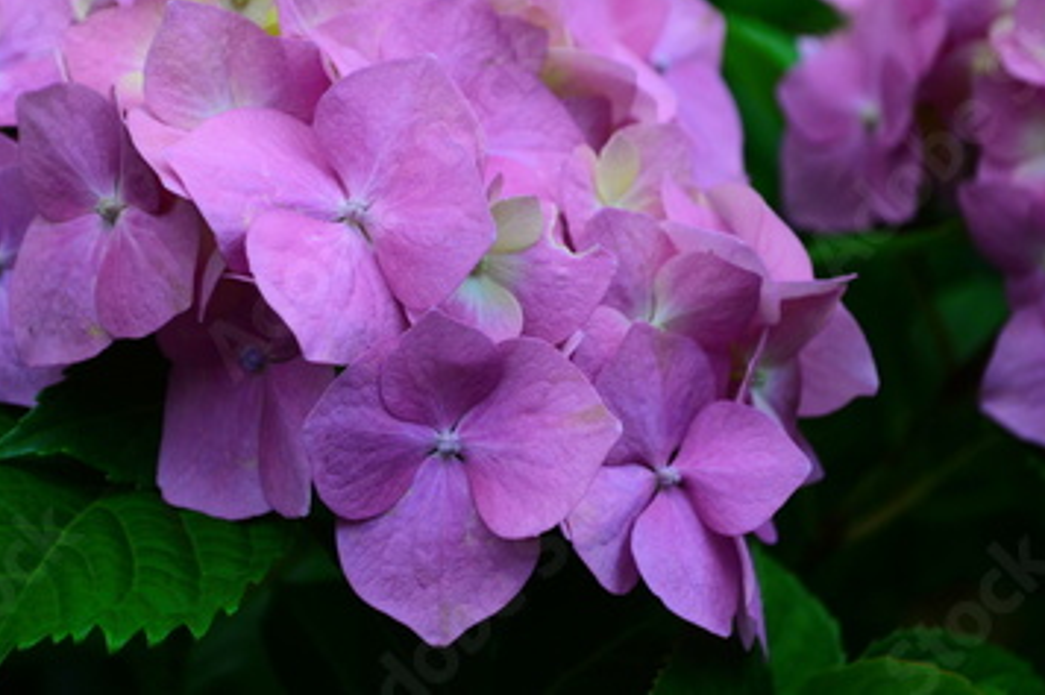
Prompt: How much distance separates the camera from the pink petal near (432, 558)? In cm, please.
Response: 36.2 centimeters

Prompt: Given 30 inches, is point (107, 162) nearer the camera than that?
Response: Yes

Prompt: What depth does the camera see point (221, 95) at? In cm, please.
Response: 37.5 centimeters

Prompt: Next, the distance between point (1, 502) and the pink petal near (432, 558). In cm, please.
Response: 6.6 centimeters

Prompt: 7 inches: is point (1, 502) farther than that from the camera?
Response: Yes

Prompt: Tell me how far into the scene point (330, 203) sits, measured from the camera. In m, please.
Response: 0.367 meters

